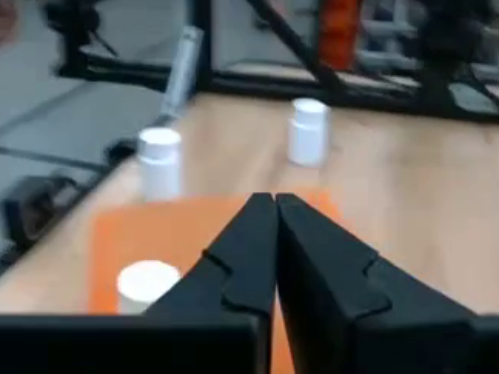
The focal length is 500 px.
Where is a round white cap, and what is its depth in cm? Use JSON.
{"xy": [147, 279], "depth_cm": 30.1}
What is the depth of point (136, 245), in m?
0.367
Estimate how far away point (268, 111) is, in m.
0.733
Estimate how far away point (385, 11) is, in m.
2.266
